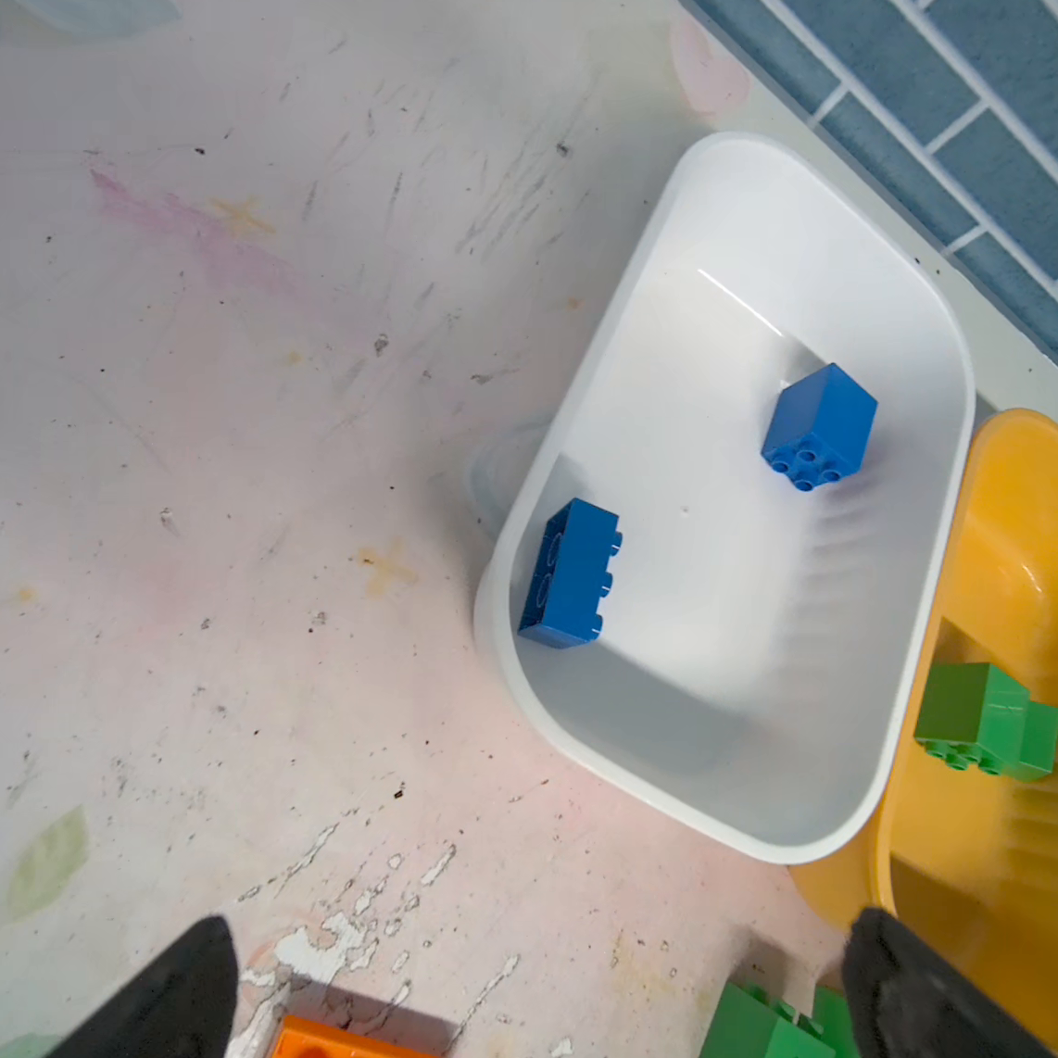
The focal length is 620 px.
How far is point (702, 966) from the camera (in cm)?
25.8
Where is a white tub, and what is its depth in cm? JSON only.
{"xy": [731, 703], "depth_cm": 27.6}
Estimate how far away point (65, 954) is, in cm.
18.3
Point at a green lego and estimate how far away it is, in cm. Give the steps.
Location: (762, 1043)
Edge pixels: (708, 1032), (821, 1032)
Apparent span = 821 - 708 = 113 px
Actual span ≈ 4.3 cm
Depth = focal length · actual span / apparent span = 620 · 4.3 / 113 = 23.6 cm
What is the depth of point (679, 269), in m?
0.298
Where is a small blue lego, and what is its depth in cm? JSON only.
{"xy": [817, 437], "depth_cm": 27.7}
